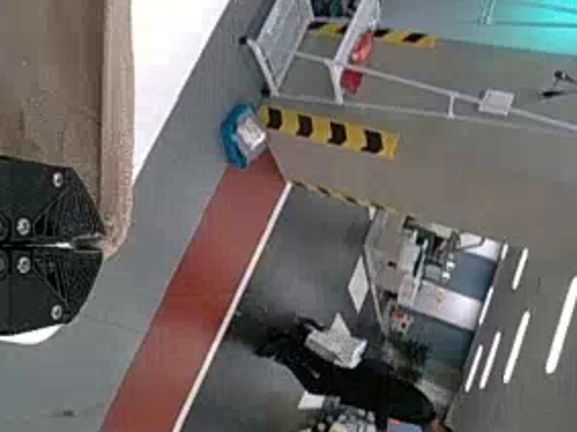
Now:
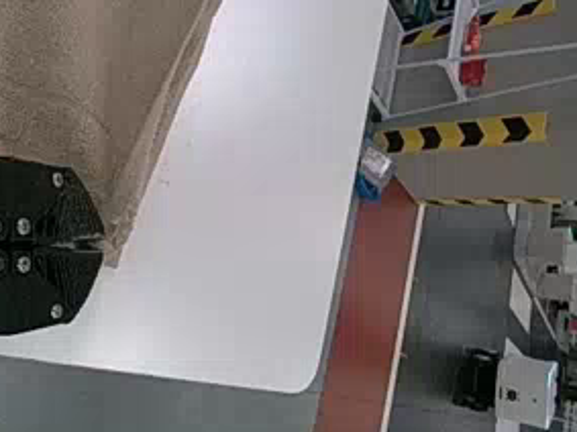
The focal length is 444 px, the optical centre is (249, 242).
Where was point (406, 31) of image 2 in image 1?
[315, 17]
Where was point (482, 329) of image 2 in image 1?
[318, 302]
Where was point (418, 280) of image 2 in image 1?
[269, 249]
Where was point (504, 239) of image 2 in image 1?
[358, 230]
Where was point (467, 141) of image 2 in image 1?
[333, 139]
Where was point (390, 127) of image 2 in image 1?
[275, 104]
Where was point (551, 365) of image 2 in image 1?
[360, 342]
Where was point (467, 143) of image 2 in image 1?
[333, 141]
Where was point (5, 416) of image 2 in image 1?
out of view
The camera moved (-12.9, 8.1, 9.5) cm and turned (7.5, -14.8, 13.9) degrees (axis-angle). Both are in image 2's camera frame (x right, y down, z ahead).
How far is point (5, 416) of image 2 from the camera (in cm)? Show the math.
Match in image 1: out of view, so can't triangulate
Depth ≈ 98.1 cm
